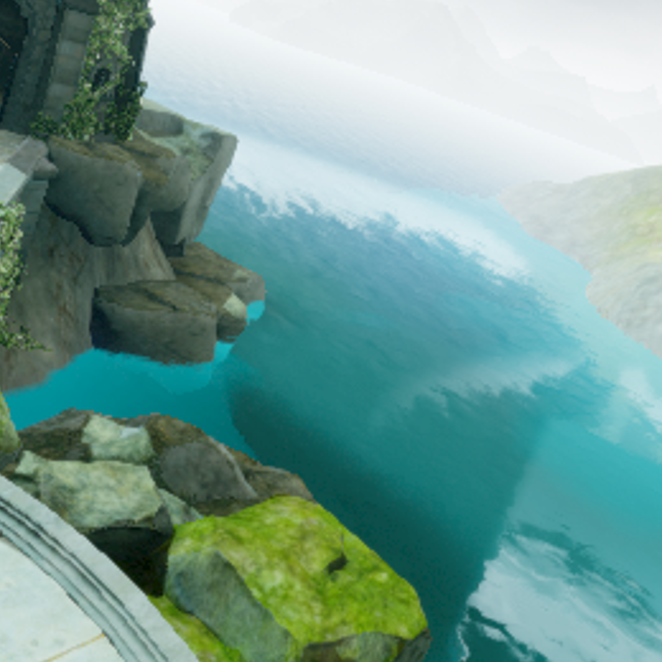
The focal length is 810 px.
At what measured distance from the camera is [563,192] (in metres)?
75.1

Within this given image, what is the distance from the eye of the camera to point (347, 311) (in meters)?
47.5

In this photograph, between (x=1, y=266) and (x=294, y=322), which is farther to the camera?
(x=294, y=322)

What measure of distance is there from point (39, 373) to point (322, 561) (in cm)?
1096

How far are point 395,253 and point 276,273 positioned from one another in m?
11.7

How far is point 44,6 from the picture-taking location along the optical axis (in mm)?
21360

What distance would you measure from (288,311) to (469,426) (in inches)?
717

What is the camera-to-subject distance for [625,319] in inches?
1856

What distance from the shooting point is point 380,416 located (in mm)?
44023

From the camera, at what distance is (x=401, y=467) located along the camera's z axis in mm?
39143

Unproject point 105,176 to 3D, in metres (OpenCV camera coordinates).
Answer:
(-6.17, -4.31, 22.13)

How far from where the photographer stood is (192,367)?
25.1 m

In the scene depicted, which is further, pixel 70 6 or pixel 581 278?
pixel 581 278

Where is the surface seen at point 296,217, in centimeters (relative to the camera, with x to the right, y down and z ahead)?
(-299, -1013, 7025)

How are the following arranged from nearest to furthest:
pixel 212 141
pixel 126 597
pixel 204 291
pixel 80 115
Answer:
pixel 126 597 < pixel 80 115 < pixel 204 291 < pixel 212 141

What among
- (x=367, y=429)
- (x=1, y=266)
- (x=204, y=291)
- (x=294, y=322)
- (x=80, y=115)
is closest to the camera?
(x=1, y=266)

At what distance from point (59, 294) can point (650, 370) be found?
104ft

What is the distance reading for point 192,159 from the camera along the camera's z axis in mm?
30715

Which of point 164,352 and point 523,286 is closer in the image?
point 164,352

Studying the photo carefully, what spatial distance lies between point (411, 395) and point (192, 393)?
1971cm

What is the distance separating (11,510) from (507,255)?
5827 centimetres

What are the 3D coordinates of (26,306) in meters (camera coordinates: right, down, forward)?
(-7.91, -0.80, 21.83)

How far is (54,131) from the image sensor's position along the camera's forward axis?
2256 cm
